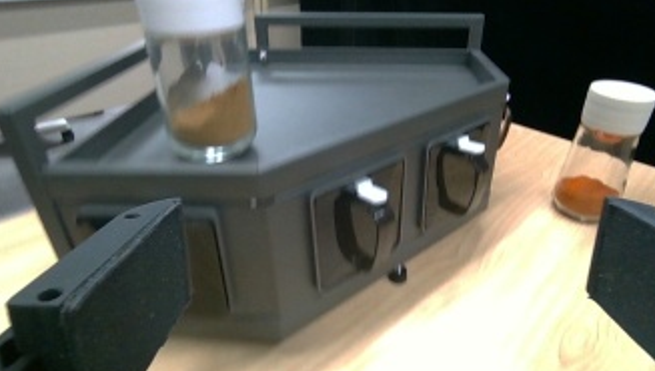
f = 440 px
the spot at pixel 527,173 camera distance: 50.3 cm.
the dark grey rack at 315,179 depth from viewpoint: 24.2 cm.
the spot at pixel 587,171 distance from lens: 38.8 cm.
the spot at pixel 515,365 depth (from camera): 27.8 cm.
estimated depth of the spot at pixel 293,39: 178.1 cm.
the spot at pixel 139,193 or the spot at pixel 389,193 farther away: The spot at pixel 389,193.
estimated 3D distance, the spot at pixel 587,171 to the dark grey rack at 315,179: 28.5 cm.
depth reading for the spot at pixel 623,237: 8.7 cm.
